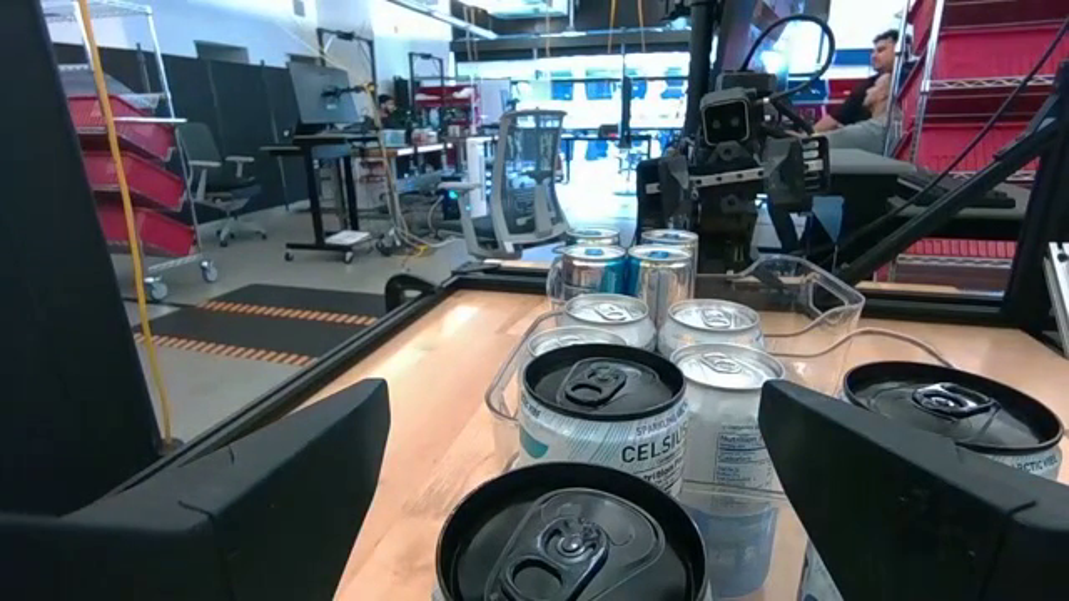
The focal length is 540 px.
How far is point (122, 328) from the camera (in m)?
1.417
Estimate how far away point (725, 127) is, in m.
0.563
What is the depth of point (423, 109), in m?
4.967
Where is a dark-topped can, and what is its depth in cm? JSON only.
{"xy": [610, 419], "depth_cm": 16.4}
